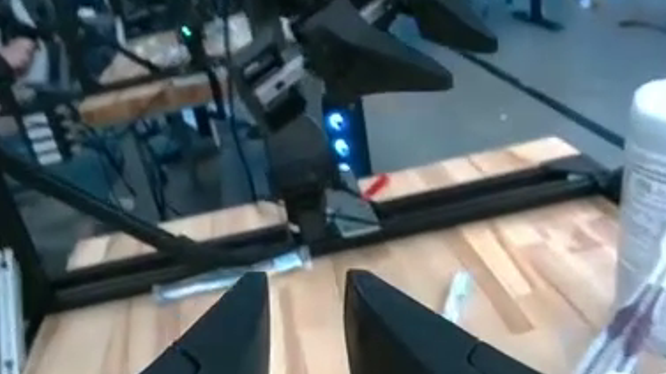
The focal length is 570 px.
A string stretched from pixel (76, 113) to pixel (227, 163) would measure 132cm.
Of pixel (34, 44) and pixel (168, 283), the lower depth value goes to pixel (168, 283).
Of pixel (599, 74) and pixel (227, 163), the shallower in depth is pixel (227, 163).
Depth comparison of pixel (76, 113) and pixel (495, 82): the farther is pixel (495, 82).
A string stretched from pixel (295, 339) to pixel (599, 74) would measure 338cm.
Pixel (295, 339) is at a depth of 59cm.
